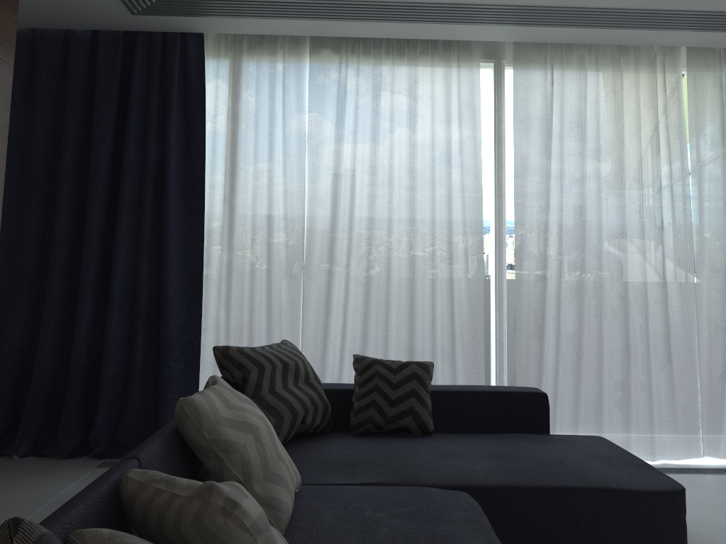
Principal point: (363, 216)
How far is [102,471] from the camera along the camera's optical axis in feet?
11.0

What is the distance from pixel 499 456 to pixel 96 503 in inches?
70.3

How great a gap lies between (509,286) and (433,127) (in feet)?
3.71

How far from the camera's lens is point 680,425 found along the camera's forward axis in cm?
375

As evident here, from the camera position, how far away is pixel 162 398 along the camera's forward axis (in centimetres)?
365

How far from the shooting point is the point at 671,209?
388cm

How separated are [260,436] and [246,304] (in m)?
2.00

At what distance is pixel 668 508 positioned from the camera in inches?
90.4

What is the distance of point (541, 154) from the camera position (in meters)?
3.89

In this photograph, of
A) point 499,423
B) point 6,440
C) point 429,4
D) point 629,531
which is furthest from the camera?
point 6,440

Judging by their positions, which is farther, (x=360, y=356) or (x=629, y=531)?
(x=360, y=356)

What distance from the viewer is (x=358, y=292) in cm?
386

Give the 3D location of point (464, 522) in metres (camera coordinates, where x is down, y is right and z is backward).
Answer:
(0.94, 0.31, -1.92)

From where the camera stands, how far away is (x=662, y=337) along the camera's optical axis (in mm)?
3787

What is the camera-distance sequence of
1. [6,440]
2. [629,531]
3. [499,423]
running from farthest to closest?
[6,440], [499,423], [629,531]

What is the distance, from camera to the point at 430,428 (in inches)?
115

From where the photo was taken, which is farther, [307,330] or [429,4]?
[307,330]

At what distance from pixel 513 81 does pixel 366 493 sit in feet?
8.93

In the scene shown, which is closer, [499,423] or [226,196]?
[499,423]

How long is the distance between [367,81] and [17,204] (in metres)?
2.27

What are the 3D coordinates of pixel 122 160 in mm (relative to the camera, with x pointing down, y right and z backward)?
(-337, -1454, -3782)

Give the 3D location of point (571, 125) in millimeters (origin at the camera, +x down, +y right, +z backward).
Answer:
(-578, 1318, -3966)

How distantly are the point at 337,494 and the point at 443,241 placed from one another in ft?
6.69
